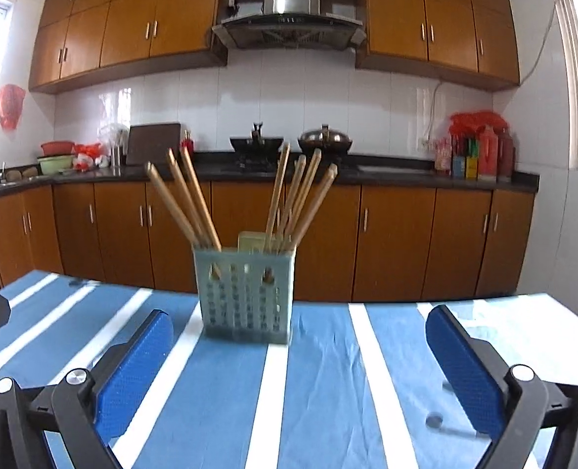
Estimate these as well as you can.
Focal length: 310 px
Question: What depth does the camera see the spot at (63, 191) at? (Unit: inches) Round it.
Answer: 59 inches

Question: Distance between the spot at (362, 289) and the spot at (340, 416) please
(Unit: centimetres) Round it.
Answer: 138 centimetres

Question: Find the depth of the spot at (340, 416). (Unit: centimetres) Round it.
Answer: 28 centimetres

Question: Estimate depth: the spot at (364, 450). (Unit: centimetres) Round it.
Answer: 23 centimetres

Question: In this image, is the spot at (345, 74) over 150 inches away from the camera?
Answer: no

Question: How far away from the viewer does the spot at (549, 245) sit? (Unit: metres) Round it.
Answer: 1.29 metres

